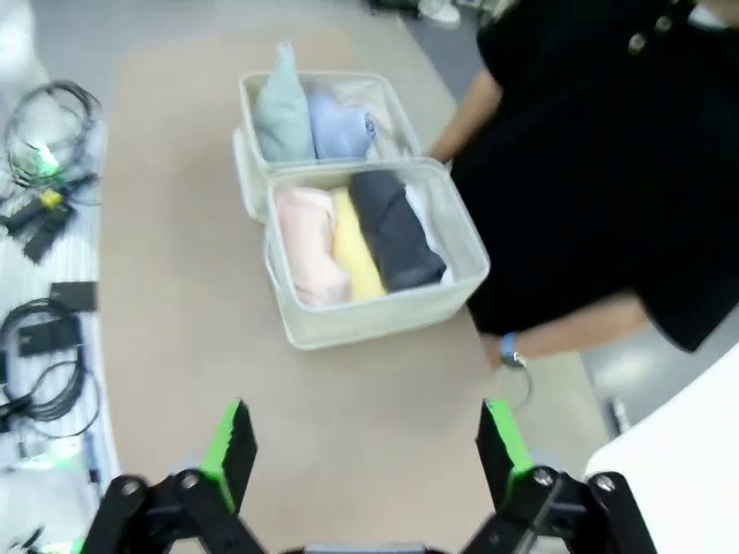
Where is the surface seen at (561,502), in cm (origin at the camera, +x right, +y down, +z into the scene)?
(4.5, 5.1, 8.2)

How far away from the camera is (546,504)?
81 millimetres

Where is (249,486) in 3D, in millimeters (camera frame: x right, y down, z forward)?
(-163, 272, 506)

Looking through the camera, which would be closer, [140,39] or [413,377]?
[413,377]

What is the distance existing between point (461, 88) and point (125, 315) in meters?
2.496

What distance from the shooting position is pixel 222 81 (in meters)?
0.811

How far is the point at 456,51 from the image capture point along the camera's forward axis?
266.7cm

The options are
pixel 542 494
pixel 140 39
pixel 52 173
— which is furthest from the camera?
pixel 140 39

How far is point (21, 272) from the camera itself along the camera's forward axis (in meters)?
0.665

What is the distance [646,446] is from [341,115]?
33.89 inches

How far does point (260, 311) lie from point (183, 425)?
0.207 meters

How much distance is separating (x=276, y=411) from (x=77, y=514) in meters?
0.411

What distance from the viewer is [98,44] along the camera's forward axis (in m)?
1.970

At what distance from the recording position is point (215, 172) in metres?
0.706

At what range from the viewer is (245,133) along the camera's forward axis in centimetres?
70.4

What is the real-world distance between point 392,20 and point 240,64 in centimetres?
236.9

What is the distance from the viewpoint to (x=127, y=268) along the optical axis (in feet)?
1.948

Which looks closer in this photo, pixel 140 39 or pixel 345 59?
pixel 345 59

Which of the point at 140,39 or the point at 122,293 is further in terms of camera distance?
the point at 140,39

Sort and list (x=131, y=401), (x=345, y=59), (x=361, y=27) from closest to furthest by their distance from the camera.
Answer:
(x=131, y=401), (x=345, y=59), (x=361, y=27)

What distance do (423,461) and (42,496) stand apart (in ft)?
1.999

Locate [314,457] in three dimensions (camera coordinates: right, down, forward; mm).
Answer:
(-78, 239, 546)

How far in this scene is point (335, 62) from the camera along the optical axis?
0.915 meters
